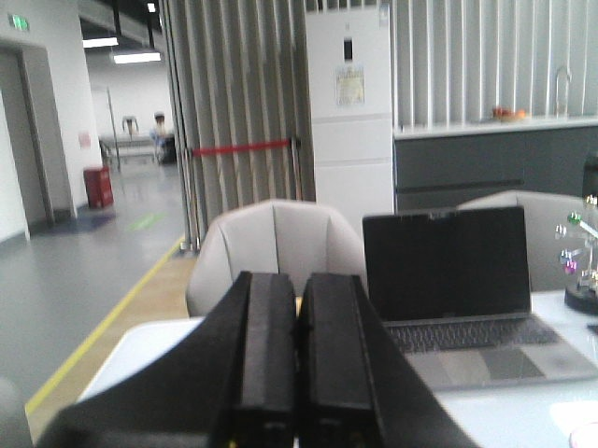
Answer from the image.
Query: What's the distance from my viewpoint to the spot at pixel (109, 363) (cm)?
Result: 80.2 cm
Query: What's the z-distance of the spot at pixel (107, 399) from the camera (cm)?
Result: 6.7 cm
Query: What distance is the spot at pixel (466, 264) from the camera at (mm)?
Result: 859 mm
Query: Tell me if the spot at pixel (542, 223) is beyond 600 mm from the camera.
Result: yes
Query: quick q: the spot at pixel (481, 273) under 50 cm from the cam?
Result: no
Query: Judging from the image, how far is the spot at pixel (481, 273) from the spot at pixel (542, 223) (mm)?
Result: 401 mm
